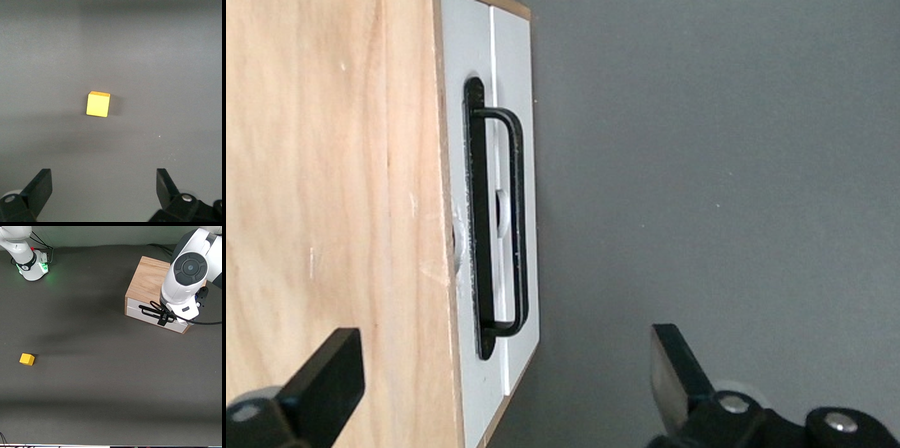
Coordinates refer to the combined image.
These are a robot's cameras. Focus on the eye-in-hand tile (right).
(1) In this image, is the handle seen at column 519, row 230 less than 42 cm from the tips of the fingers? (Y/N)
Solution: Y
